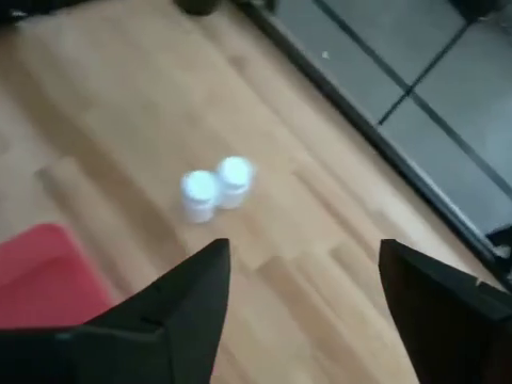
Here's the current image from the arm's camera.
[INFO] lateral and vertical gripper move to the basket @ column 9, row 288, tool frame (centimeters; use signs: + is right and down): -27.9, 15.5
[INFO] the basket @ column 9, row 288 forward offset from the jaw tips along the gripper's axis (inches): 7.5
